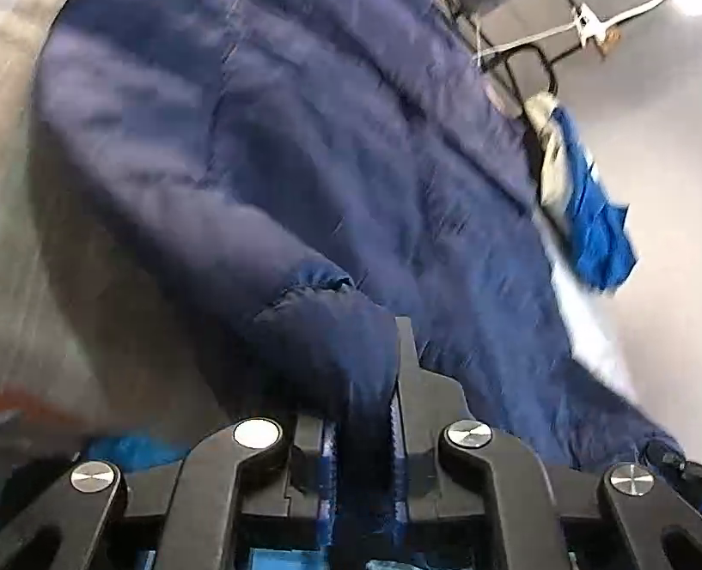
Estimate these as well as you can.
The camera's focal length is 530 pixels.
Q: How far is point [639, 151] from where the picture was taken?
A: 162.3 cm.
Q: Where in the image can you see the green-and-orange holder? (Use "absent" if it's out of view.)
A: absent
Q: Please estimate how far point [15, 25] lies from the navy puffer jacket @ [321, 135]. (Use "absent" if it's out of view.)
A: 20.2 cm.
